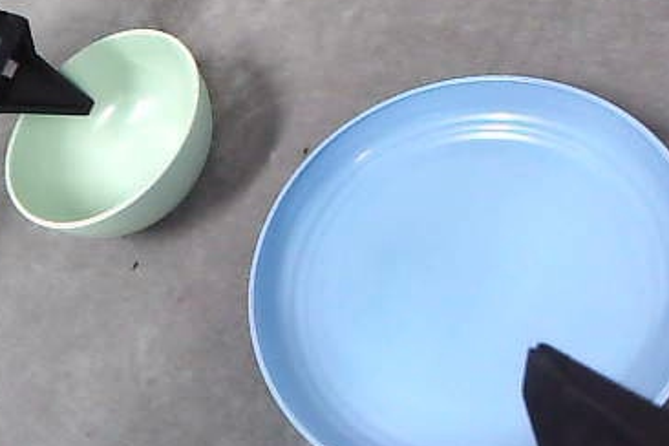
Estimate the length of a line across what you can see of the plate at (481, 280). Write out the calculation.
Actual size ≈ 19.5 cm
Edges: (287, 417), (666, 149)
Apparent size = sqrt((666 - 287)^2 + (417 - 149)^2) = 464 px
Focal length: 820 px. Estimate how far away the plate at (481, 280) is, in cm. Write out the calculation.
Depth = focal length * actual size / apparent size = 820 * 19.5 / 464 = 34.5 cm
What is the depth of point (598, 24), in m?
0.415
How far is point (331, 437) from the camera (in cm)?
35.6
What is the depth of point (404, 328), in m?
0.380
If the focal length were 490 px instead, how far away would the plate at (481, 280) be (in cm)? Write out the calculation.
Depth = focal length * actual size / apparent size = 490 * 19.5 / 464 = 20.6 cm
